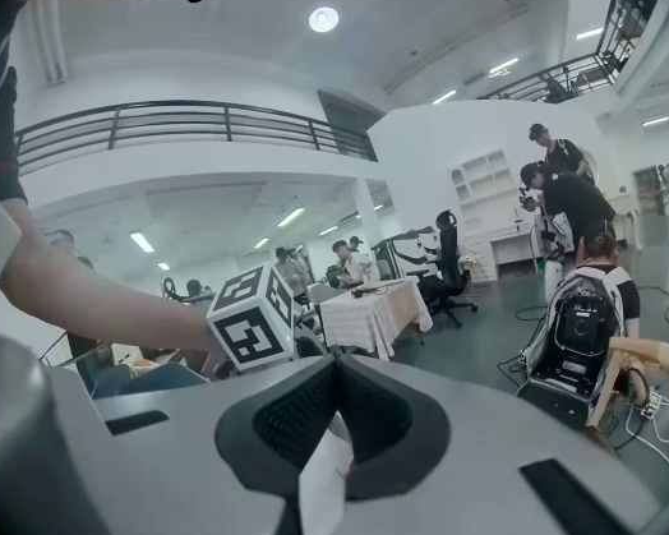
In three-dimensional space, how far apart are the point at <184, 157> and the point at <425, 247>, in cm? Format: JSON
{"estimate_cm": 385}
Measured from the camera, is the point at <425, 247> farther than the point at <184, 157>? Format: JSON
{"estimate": true}
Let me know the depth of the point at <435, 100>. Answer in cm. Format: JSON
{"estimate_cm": 569}
